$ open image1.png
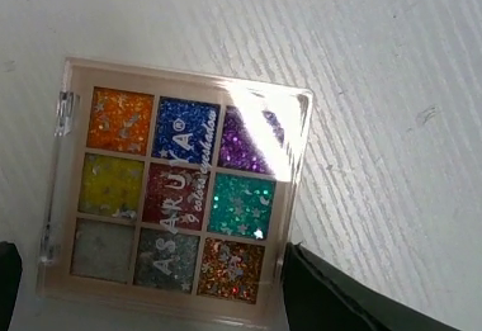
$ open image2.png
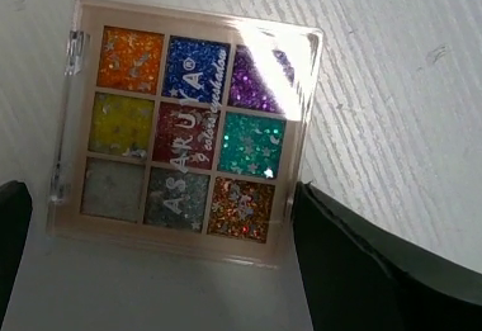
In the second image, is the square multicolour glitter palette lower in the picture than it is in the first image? no
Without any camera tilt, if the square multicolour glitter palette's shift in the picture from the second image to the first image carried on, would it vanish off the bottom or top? bottom
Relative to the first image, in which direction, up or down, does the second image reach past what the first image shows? down
